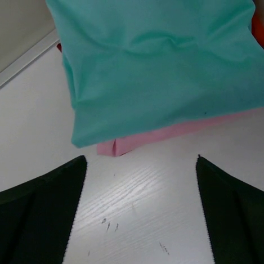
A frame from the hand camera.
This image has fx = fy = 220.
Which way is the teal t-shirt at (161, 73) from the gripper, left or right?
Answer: right
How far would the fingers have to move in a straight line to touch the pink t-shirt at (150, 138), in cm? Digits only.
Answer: 11.3
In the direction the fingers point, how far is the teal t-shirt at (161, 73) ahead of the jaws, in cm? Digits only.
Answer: 10.3
